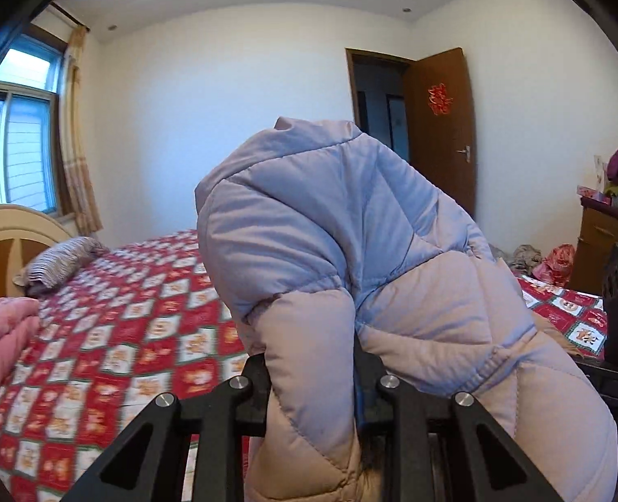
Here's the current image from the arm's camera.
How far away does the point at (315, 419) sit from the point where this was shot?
0.07 meters
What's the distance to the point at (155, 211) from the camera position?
1.87 meters
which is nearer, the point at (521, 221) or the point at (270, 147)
the point at (270, 147)
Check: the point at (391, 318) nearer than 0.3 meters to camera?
yes
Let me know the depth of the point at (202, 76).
1.64 meters
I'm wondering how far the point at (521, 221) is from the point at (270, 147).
2.21 meters
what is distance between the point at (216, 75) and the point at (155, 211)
1.30 meters
